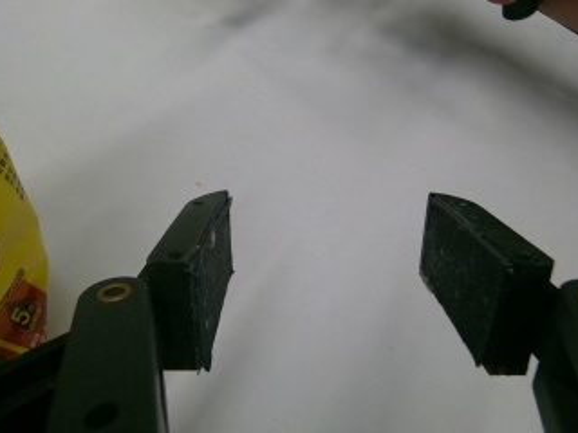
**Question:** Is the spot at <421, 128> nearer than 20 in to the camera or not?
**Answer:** Yes

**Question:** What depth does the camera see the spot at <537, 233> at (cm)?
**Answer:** Approximately 23.7 cm

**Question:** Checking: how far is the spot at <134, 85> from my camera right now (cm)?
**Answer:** Approximately 20.4 cm

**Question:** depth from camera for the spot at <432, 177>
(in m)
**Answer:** Approximately 0.235 m

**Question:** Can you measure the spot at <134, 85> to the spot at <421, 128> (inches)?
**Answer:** Approximately 6.9 in

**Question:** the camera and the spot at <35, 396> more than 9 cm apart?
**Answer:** No

